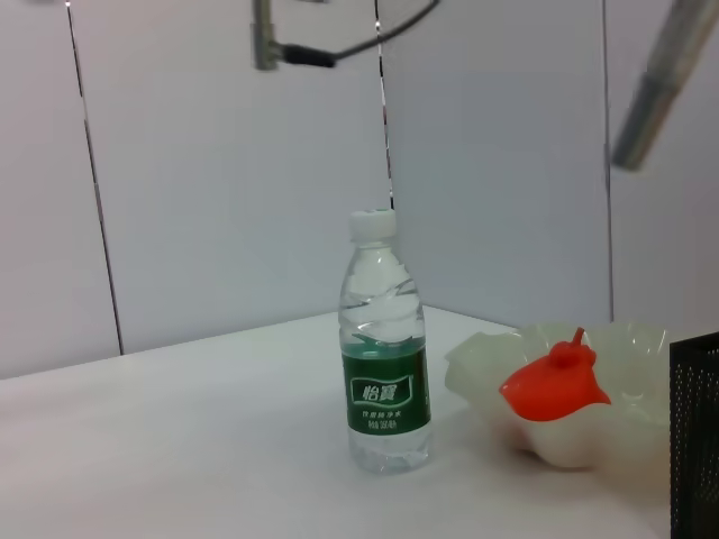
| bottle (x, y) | (x=388, y=361) |
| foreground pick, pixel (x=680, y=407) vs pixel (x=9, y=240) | pixel (x=680, y=407) |
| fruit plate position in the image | (x=630, y=348) |
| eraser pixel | no eraser visible |
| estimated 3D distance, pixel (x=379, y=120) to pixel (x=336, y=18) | 15 centimeters |
